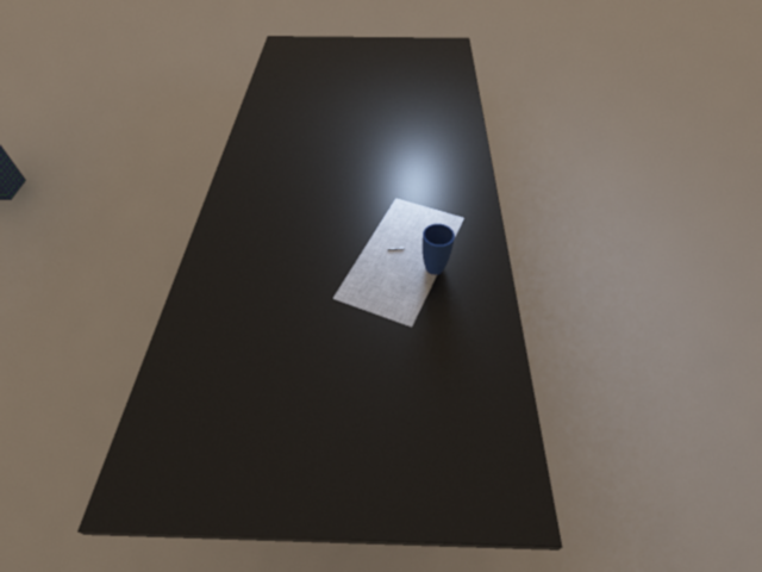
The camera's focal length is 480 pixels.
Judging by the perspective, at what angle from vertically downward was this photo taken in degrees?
39°
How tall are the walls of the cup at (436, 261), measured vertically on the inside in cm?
11.1 cm
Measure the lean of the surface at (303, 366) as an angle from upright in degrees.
90°
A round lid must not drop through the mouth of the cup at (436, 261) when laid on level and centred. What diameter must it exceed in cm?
6.7 cm
